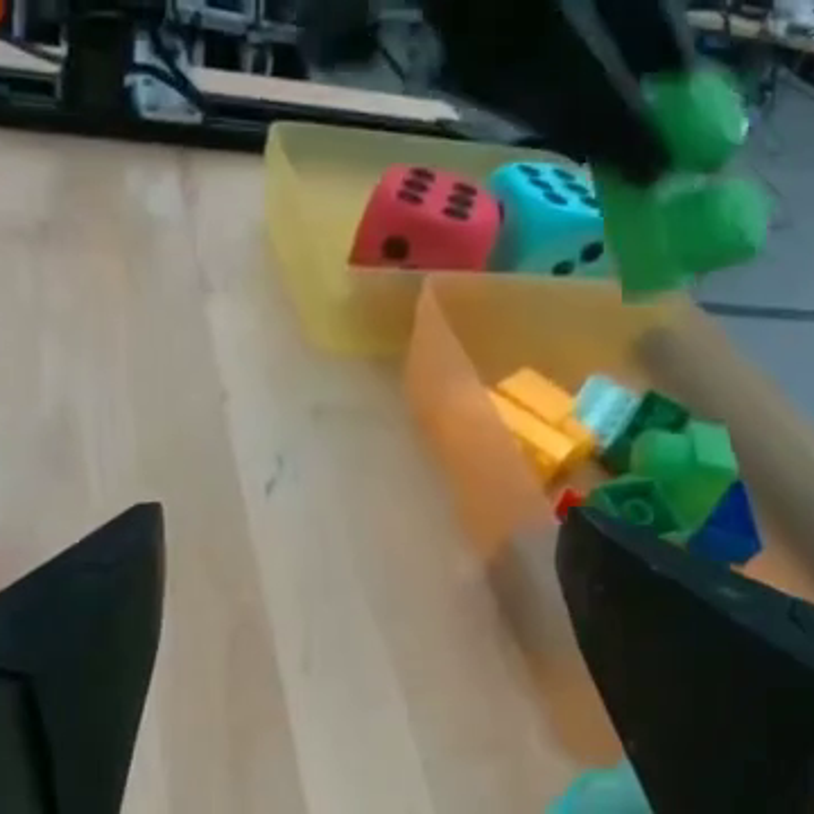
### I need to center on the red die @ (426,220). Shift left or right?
right

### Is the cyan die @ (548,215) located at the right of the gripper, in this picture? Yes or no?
yes

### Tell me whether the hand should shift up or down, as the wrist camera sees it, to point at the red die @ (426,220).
up

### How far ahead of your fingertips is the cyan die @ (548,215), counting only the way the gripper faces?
about 382 mm

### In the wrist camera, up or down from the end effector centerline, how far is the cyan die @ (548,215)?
up: 9 mm

